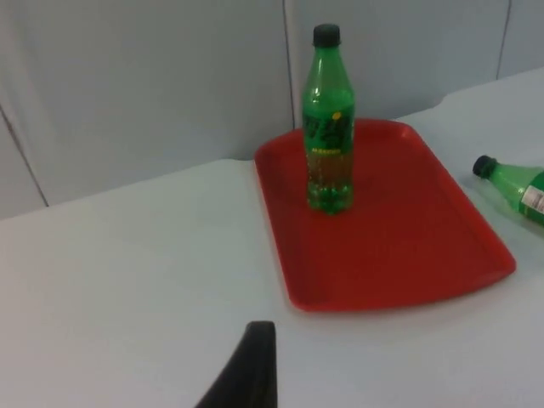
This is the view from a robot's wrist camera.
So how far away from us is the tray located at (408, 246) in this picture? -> 62.8cm
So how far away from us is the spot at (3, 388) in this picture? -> 52.5cm
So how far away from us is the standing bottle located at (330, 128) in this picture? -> 60.2cm
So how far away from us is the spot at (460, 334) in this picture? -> 52.8cm
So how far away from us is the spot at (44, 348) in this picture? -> 56.0cm
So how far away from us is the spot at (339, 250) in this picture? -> 63.3cm
